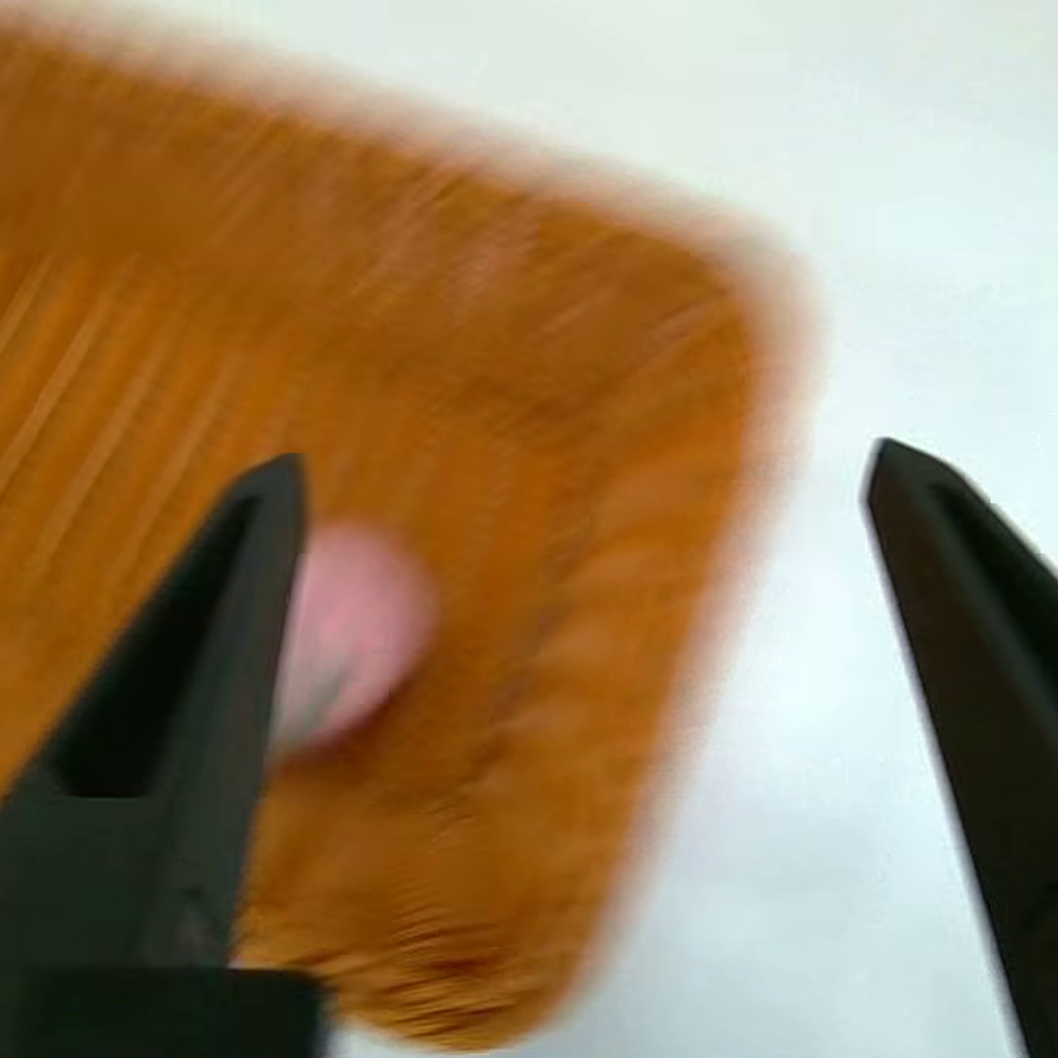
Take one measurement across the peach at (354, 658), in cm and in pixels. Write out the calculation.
Real size ≈ 6.8 cm
Opposite edges: (339, 738), (378, 535)
Apparent size = sqrt((378 - 339)^2 + (738 - 535)^2) = 207 px
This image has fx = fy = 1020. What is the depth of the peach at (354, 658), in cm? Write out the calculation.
Depth = focal length * real size / apparent size = 1020 * 6.8 / 207 = 33.5 cm
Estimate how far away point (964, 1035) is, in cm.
31.1
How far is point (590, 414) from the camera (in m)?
0.340
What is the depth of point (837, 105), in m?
0.380
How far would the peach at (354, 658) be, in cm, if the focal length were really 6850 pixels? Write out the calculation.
Depth = focal length * real size / apparent size = 6850 * 6.8 / 207 = 225.0 cm
